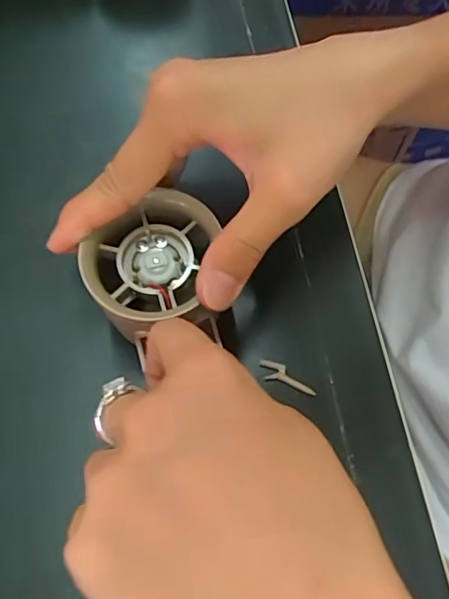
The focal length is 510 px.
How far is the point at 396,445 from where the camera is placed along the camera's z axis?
0.970 ft

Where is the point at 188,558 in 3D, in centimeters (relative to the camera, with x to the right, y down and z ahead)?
(-0.9, 6.3, 12.5)

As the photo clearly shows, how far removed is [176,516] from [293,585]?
3.2 centimetres

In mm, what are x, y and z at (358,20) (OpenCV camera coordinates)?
(135, -279, 497)

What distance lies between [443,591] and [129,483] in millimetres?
203

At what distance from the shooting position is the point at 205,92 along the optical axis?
0.570 feet

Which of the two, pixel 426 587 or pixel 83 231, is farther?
pixel 426 587

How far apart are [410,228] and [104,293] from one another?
30.8 cm

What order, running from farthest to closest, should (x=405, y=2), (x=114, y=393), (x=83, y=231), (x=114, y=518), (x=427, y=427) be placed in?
(x=405, y=2), (x=427, y=427), (x=83, y=231), (x=114, y=393), (x=114, y=518)

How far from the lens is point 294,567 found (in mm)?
122

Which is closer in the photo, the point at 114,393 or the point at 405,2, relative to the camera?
the point at 114,393

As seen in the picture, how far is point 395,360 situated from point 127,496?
10.99 inches

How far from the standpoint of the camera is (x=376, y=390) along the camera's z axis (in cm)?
30.7

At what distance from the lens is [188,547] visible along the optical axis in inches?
4.94

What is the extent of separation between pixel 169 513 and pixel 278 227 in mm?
102

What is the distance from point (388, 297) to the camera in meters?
0.406

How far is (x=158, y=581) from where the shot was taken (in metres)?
0.126

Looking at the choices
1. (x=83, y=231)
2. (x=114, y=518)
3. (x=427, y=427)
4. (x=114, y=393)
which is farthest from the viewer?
(x=427, y=427)

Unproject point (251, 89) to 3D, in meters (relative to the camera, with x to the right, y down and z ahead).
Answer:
(0.010, -0.074, 0.177)

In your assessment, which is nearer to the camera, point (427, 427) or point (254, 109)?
point (254, 109)

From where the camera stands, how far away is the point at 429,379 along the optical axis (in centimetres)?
34.0

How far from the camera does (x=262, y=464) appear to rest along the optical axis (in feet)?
0.438
